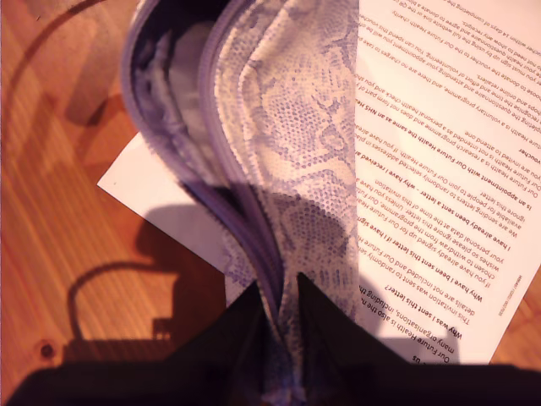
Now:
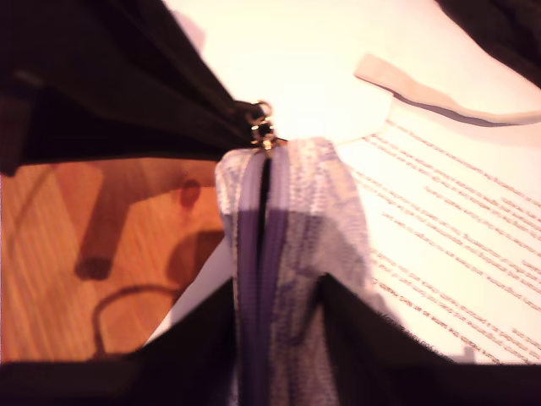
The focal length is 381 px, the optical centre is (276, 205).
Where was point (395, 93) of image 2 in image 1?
out of view
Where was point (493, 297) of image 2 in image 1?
[447, 125]
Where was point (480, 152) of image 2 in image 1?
out of view
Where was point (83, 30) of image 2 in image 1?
out of view
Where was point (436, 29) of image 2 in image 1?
out of view
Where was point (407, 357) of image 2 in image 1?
on the gripper
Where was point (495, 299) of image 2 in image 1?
[450, 127]
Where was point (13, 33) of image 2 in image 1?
out of view
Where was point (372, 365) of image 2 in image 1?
on the gripper
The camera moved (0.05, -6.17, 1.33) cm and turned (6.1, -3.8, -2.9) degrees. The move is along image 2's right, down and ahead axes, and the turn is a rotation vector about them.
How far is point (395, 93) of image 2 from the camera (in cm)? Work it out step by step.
Same point in image 1: out of view, so can't triangulate
Depth ≈ 22.9 cm
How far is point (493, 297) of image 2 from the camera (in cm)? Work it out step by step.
Same point in image 1: (447, 125)
Lens distortion: small
With the camera's turn undone = (447, 125) rotated by (-6.1, 3.8, 2.9) degrees = (478, 174)
Parallax in y = 174 - 297 = -123 px
Pixels from centre = 174 - 205 = -31 px
Depth = (focal length · move down - pixels from centre · move ahead) / parallax = (381 · (-6.17) - (-31) · 1.33) / (-123) = (-2350.77 - (-41.23)) / (-123) = -2309.54 / (-123) = 18.8 cm
